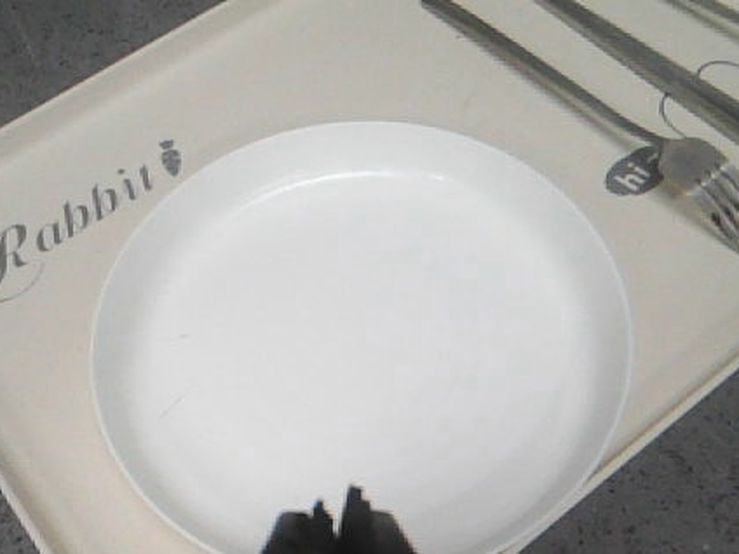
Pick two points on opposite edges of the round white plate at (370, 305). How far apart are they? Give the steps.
True size ≈ 18.2 cm
Edges: (97, 333), (630, 357)
Apparent size = √((630 - 97)² + (357 - 333)²) = 534 px
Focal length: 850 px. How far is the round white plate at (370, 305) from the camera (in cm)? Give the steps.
Distance from the camera = focal length × true size / apparent size = 850 × 18.2 / 534 = 29.0 cm
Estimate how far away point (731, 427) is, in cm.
28.5
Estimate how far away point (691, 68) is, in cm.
36.1
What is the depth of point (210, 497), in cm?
28.5
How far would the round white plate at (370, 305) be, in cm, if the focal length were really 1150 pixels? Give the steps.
Distance from the camera = focal length × true size / apparent size = 1150 × 18.2 / 534 = 39.2 cm
